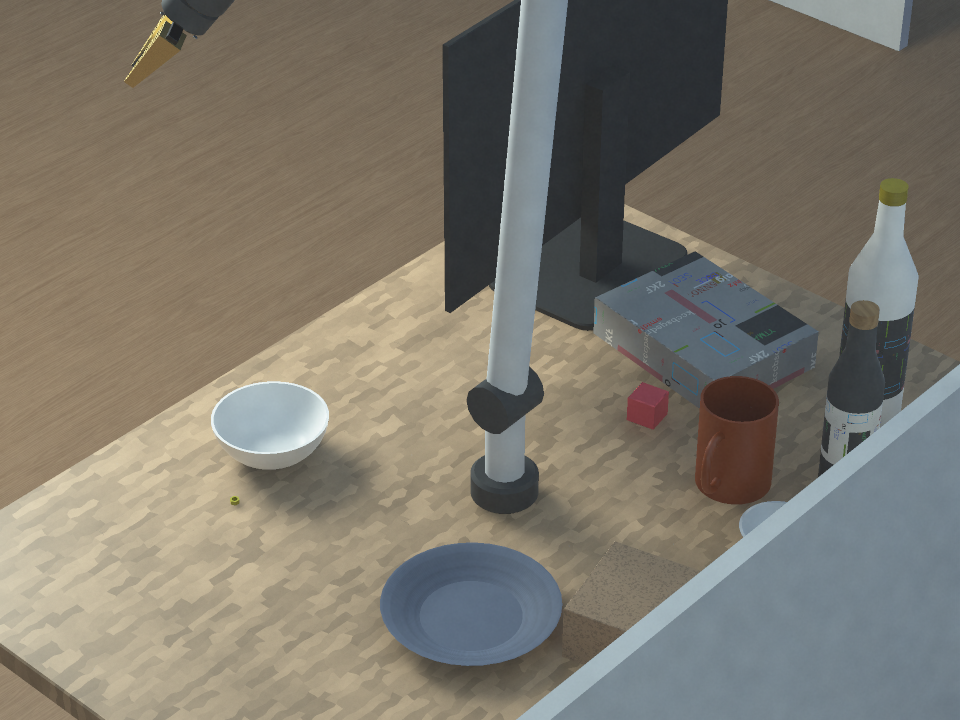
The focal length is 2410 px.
Question: What's the camera depth reading for the bottle at (853, 389)? Report lengths in cm.
Answer: Roughly 255 cm.

Question: how far between the spot at pixel (846, 521) and the bottle at (853, 389)
Report lengths in cm.
Answer: It's about 40 cm.

Question: Find the depth of the plate at (471, 604). Report lengths in cm.
Answer: Around 248 cm.

Question: Which of the box at (703, 328) and the spot at pixel (396, 153) is at the front, depth-wise?
Answer: Looks like the box at (703, 328).

Question: Find the distance between the box at (703, 328) and the spot at pixel (396, 153). Report lengths in cm.
Answer: Roughly 215 cm in a straight line.

Question: which one is more distant the bowl at (270, 424) or the spot at pixel (846, 521)
Answer: the bowl at (270, 424)

Question: The plate at (471, 604) to the bowl at (270, 424), how far? Report lengths in cm.
Answer: Just about 37 cm.

Question: For this image, determine the depth of the spot at pixel (470, 599). Report lengths in cm.
Answer: Around 249 cm.

